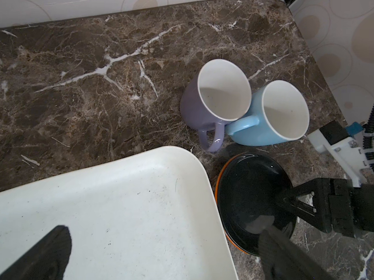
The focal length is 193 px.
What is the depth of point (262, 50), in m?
0.431
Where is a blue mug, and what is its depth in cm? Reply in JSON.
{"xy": [276, 116], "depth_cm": 32.3}
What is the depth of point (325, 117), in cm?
43.8
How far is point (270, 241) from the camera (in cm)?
8.6
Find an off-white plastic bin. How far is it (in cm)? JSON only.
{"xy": [100, 208], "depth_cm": 26.8}
